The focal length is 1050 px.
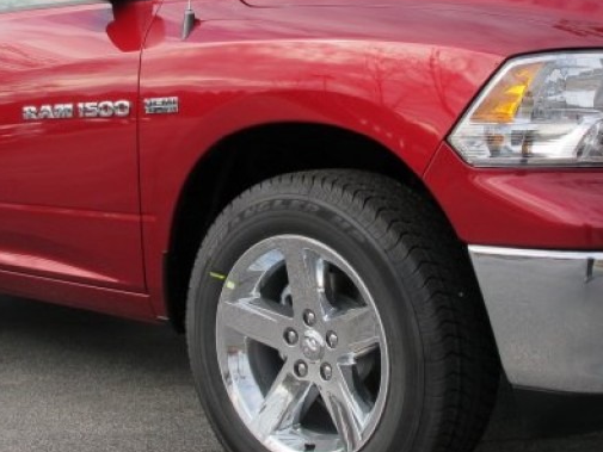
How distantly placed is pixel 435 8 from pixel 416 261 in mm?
611

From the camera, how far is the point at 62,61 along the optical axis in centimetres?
322

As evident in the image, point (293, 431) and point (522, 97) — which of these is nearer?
point (522, 97)

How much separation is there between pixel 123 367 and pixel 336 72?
203 cm

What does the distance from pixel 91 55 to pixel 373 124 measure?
1.10 metres

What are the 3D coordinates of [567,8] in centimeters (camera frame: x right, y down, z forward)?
(61, -50, 237)

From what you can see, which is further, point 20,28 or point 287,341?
point 20,28

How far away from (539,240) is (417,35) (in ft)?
1.85

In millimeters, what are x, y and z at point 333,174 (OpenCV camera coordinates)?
(79, -127, 2593)

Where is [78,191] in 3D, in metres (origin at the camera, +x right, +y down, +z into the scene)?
(-0.68, -0.11, 3.21)

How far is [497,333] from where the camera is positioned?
7.55 feet

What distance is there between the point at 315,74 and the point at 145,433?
54.6 inches

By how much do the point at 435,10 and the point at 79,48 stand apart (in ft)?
4.02

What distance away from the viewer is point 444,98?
2.33 metres

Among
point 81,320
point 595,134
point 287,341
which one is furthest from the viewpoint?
point 81,320

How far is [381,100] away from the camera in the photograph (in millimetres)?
2420

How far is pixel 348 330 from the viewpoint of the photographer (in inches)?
99.9

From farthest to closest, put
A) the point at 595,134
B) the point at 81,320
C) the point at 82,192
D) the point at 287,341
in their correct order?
the point at 81,320 → the point at 82,192 → the point at 287,341 → the point at 595,134

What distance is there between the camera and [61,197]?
327 cm

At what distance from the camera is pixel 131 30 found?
3.07 meters

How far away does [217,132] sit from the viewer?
278cm

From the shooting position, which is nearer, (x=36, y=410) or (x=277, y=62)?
(x=277, y=62)

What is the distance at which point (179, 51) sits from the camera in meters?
2.89
